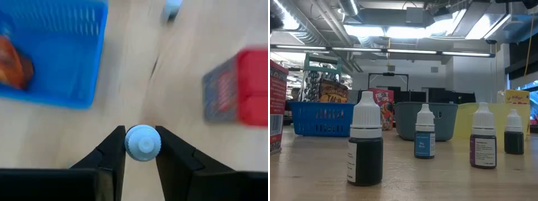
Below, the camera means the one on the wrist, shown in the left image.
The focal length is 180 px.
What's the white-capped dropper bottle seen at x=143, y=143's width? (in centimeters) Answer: 1.7 cm or so.
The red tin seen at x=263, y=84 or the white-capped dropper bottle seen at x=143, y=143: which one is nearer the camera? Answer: It looks like the white-capped dropper bottle is nearer.
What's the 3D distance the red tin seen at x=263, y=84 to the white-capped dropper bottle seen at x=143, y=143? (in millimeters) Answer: Around 123 mm, point to point.
